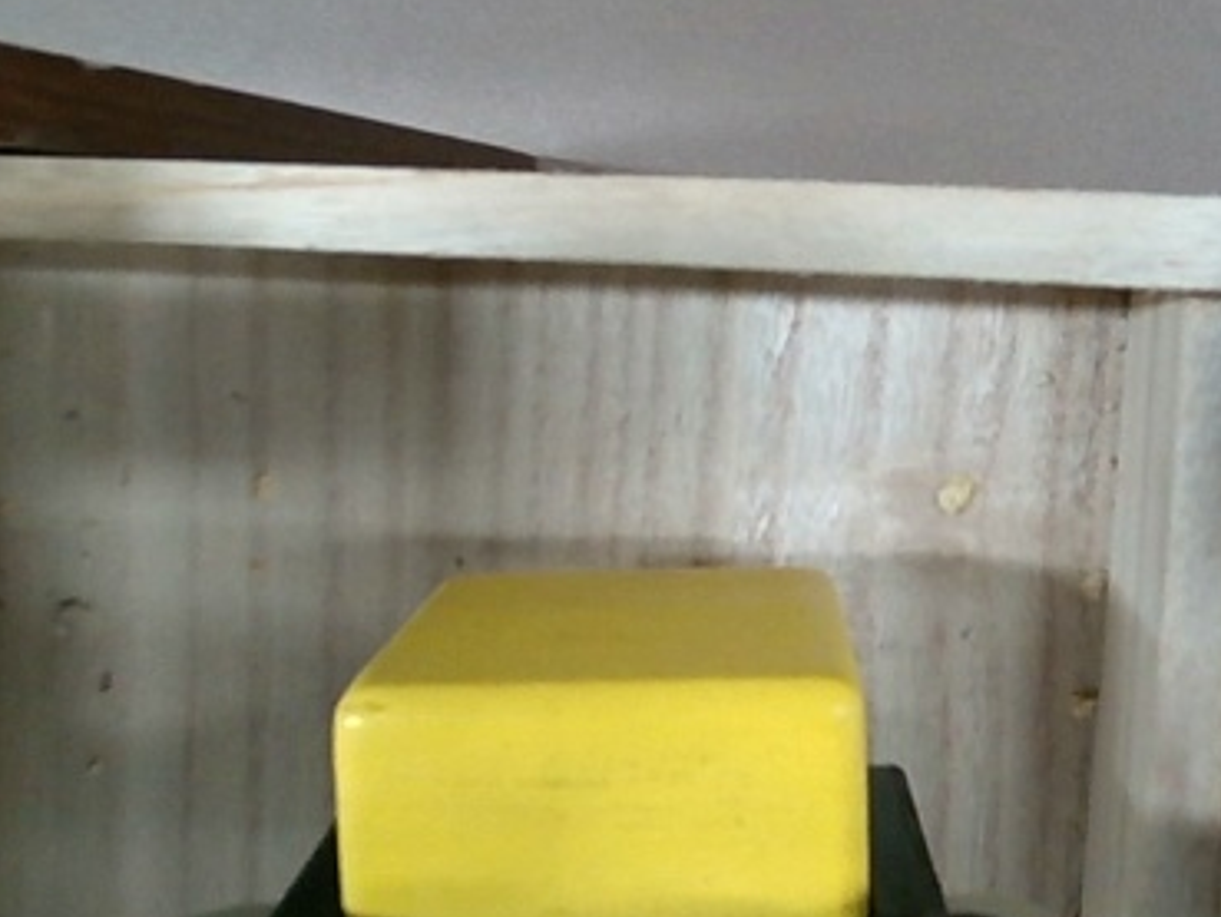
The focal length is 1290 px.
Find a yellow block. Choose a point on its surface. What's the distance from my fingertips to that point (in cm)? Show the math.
Where the fingertips would meet: pixel (632, 829), depth ≈ 16.4 cm
Yellow block: pixel (607, 839), depth ≈ 12.0 cm
Forward = object depth - fingertip depth = 12.0 - 16.4 = -4.4 cm
Right of the fingertips ≈ 0.1 cm
Down from the fingertips ≈ -1.5 cm
Total distance = √(forward² + right² + down²) = √((-4.4)² + 0.1² + (-1.5)²) = 4.6 cm
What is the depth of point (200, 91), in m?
0.17
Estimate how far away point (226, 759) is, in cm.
17.8
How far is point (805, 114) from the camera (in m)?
0.31
